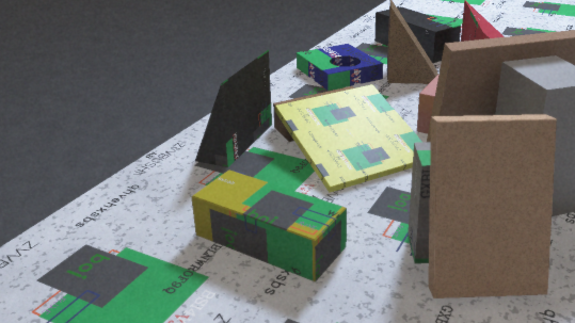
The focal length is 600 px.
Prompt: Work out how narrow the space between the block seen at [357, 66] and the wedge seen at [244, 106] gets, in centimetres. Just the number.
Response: 10.1

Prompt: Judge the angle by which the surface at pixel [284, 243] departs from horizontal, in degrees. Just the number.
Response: 90

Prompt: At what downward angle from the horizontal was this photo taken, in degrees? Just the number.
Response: 30

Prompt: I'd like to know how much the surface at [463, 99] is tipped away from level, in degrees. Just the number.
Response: 79

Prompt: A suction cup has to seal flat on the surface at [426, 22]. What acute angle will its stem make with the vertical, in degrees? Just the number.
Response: 1

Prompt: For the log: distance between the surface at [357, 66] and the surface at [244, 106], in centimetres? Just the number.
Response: 19.1

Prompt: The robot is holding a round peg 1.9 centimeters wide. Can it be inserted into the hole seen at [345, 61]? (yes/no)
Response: yes

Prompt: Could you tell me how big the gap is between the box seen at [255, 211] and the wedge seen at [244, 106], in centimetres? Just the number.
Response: 6.1

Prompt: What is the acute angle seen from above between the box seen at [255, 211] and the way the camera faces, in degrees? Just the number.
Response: 55

